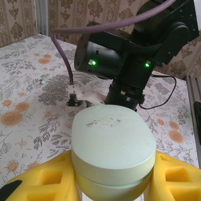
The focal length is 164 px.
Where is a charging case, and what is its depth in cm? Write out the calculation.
Pixel: (112, 142)
Endpoints: (71, 153), (155, 153)
Apparent span = 155 − 71 = 84 px
Physical span ≈ 3.5 cm
Depth = focal length × physical span / apparent span = 164 × 3.5 / 84 = 6.8 cm
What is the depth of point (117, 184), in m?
0.062
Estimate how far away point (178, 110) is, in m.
0.514
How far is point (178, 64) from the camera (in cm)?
71.7
